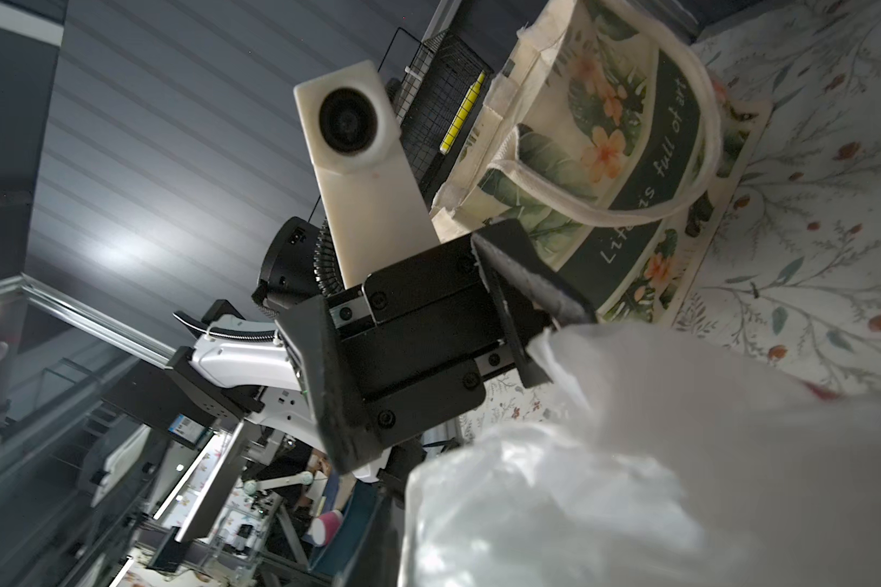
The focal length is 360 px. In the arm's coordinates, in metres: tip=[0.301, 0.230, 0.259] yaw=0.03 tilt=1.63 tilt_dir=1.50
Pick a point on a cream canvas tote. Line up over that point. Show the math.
Cream canvas tote: pixel (621, 135)
Spot straight below the gripper: (415, 518)
Offset right in the image ≈ 0.179 m
Offset up in the image ≈ 0.257 m
Image right, in the arm's axes = (cos(yaw), sin(yaw)) = (cos(0.03), sin(0.03)) = (1.000, 0.030)
Image up, in the arm's axes = (-sin(yaw), cos(yaw)) = (-0.030, 1.000)
Move = offset right · image right + offset up · image up = 0.179 · (1.000, 0.030) + 0.257 · (-0.030, 1.000) = (0.171, 0.262) m
Target = tip + move = (0.301, 0.230) + (0.171, 0.262) = (0.472, 0.492) m
Length of the move = √(0.171² + 0.262²) = 0.313 m
Lined up already (within 0.02 m)? 0.313 ≥ 0.02, so no
